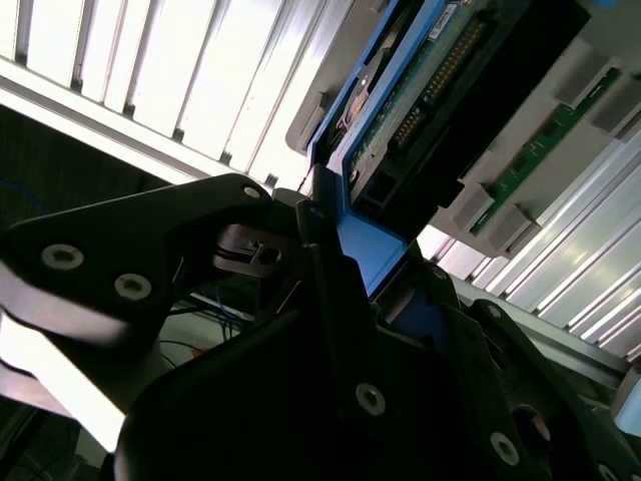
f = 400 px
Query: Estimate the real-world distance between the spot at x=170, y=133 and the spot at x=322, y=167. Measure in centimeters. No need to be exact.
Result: Roughly 20 centimeters.
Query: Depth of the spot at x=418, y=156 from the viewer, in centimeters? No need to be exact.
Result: Roughly 11 centimeters.
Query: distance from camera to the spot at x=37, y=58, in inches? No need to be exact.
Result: Roughly 11 inches.
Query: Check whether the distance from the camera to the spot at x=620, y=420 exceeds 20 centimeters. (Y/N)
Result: Y.
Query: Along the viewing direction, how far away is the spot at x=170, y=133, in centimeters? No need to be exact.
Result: Roughly 31 centimeters.
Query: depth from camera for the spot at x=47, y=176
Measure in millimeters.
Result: Roughly 1238 millimeters.
